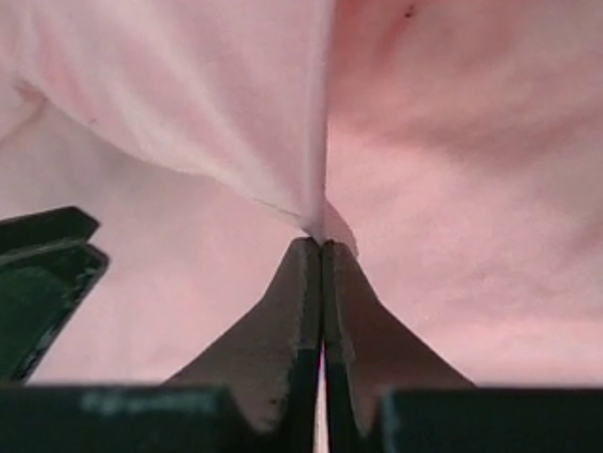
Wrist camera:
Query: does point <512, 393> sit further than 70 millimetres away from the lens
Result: no
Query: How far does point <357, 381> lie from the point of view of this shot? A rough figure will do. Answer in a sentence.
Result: Point <357, 381> appears at a camera distance of 81 millimetres.
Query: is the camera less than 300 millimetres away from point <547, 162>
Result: yes
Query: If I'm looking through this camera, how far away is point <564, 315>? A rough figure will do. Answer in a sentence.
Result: Point <564, 315> lies at roughly 214 millimetres from the camera.
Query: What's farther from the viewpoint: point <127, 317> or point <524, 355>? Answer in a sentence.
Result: Measured from the camera, the farther of point <127, 317> and point <524, 355> is point <127, 317>.
